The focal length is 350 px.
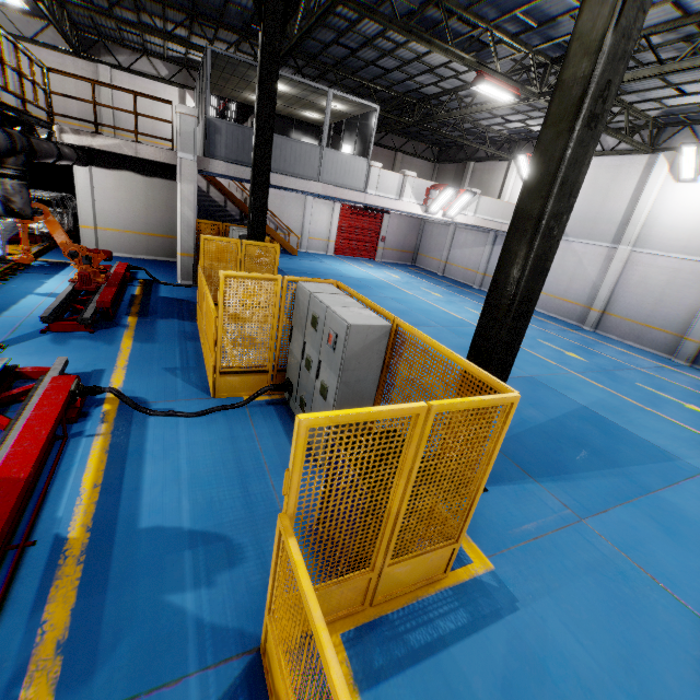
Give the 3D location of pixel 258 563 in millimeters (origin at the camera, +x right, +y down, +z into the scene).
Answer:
(-926, 2168, 3549)

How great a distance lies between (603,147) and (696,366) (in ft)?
36.4

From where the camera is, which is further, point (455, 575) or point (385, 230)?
point (385, 230)

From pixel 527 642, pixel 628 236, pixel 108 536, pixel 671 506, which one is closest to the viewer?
pixel 527 642

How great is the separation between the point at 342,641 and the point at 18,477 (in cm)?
334

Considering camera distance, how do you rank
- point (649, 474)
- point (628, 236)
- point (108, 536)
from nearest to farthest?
point (108, 536) → point (649, 474) → point (628, 236)

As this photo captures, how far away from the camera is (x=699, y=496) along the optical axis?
6.00m

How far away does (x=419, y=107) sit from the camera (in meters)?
18.9

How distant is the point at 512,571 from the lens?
3.98 meters

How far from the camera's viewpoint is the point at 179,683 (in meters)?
2.61

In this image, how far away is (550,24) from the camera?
9828 mm

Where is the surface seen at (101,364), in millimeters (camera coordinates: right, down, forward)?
(-4632, 275, 6516)

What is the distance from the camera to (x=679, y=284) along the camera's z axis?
14.6 meters

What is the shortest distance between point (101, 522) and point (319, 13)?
486 inches

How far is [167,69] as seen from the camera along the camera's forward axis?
18984 mm

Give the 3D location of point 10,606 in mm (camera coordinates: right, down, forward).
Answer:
(-2771, 2093, 2855)

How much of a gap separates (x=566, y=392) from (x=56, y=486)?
1057 cm

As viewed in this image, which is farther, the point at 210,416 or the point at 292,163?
the point at 292,163

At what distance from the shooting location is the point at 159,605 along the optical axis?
305cm

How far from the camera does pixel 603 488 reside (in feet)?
18.8

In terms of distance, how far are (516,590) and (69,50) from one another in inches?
1055

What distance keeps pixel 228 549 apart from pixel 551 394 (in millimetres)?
8480

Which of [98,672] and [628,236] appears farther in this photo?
[628,236]
